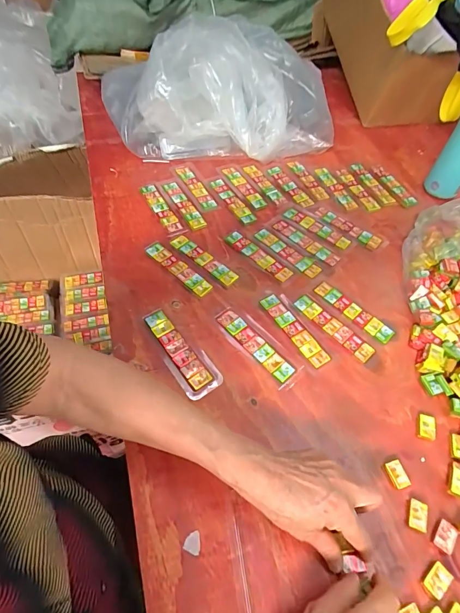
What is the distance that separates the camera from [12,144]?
1.312 m

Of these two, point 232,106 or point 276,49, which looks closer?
point 232,106

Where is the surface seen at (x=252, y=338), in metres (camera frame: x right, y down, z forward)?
(0.028, 0.041, 0.453)

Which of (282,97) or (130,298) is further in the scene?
(282,97)

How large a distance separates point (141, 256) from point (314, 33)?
3.057 feet

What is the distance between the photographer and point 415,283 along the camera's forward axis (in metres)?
0.517

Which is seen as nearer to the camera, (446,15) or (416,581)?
(416,581)

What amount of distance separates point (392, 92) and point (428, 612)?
2.772ft

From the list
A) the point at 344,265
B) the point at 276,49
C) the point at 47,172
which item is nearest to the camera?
the point at 344,265

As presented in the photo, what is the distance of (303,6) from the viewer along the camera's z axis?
3.193ft

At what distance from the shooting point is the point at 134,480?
0.355 m

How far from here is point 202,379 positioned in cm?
41.7

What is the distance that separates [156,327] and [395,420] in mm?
306

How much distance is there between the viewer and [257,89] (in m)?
0.635

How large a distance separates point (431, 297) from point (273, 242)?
239mm

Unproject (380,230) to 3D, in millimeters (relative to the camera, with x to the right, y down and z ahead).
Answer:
(256, -129, 604)

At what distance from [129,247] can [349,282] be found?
339mm

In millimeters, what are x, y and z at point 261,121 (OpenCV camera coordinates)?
(57, -338, 648)

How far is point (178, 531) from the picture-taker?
33.4cm

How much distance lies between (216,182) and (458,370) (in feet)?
1.533

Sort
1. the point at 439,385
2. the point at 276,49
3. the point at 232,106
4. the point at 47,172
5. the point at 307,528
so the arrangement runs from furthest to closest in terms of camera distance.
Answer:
the point at 47,172 > the point at 276,49 > the point at 232,106 > the point at 439,385 > the point at 307,528

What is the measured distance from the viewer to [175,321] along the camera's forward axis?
0.473 m

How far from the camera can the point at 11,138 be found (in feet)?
4.278
